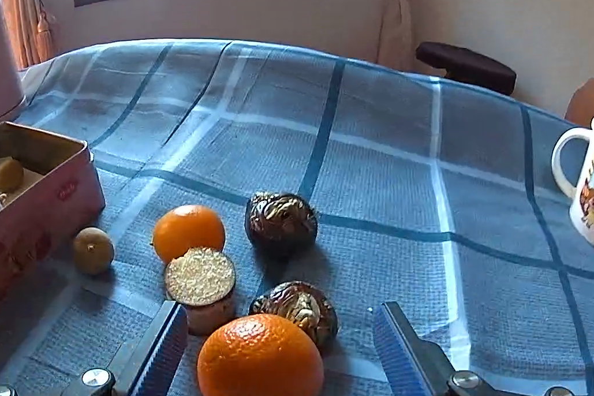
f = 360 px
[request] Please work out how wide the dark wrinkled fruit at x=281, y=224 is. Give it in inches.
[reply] About 1.7 in, judging by the image.
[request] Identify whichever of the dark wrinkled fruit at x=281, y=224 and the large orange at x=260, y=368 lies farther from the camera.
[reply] That would be the dark wrinkled fruit.
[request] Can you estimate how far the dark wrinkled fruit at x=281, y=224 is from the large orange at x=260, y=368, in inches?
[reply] About 3.9 in.
